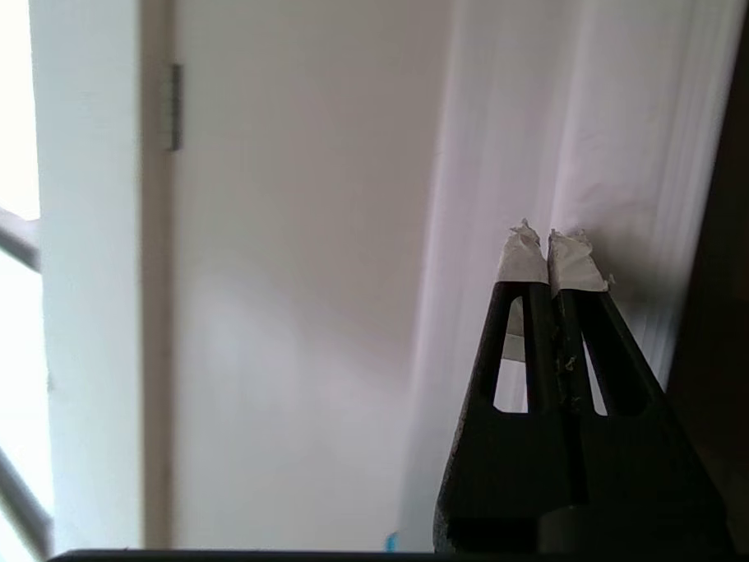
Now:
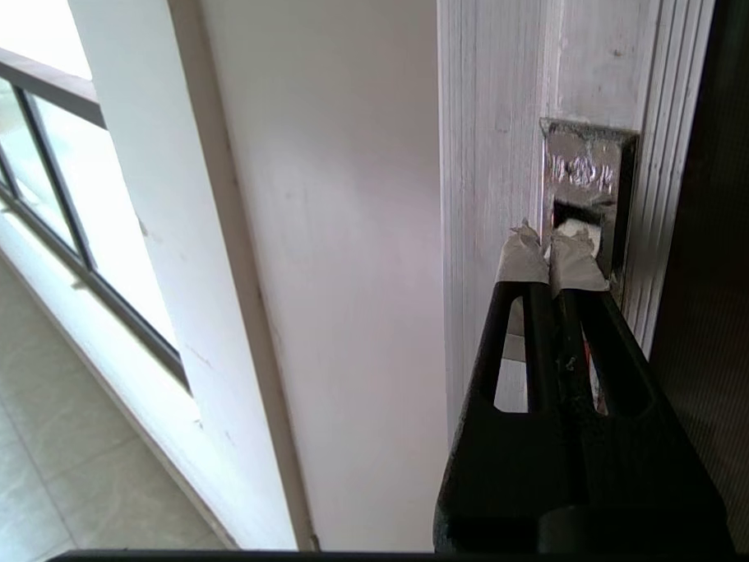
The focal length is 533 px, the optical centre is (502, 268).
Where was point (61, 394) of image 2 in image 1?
out of view
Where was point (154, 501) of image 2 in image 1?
out of view
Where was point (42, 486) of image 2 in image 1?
out of view
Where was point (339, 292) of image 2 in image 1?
[259, 483]
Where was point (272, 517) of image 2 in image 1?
out of view
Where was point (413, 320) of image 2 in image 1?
[335, 524]
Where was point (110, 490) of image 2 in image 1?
out of view
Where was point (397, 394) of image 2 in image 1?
out of view
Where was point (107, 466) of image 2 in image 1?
out of view
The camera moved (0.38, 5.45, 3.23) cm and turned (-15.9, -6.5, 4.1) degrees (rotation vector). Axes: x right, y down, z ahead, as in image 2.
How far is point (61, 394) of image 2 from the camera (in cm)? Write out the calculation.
In image 1: out of view, so can't triangulate
Depth ≈ 207.0 cm
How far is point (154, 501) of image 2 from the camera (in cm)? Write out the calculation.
In image 1: out of view, so can't triangulate
Depth ≈ 169.9 cm
